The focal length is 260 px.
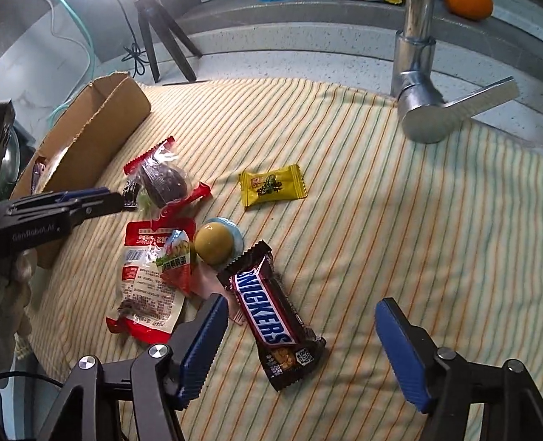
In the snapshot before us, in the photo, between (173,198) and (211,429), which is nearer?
(211,429)

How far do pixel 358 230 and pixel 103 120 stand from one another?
0.970 feet

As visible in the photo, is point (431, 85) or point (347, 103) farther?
point (347, 103)

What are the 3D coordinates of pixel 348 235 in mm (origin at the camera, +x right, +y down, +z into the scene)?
(50, 10, 167)

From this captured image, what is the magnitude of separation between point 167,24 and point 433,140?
1.433 feet

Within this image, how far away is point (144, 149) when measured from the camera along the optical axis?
26.9 centimetres

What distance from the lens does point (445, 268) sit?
0.14 m

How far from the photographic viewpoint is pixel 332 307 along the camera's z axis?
150 millimetres

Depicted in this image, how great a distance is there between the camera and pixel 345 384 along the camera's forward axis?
0.421 feet

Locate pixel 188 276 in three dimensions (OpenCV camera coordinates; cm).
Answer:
(-5.6, 3.7, 16.6)

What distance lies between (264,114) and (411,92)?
0.454 ft

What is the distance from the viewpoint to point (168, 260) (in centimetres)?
17.4

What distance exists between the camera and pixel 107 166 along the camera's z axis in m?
0.28

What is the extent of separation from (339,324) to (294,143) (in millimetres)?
147

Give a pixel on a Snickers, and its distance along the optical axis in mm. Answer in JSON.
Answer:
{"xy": [271, 313], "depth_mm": 142}

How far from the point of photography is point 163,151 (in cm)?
21.2

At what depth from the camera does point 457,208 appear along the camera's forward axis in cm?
15.4

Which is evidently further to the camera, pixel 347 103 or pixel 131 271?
pixel 347 103
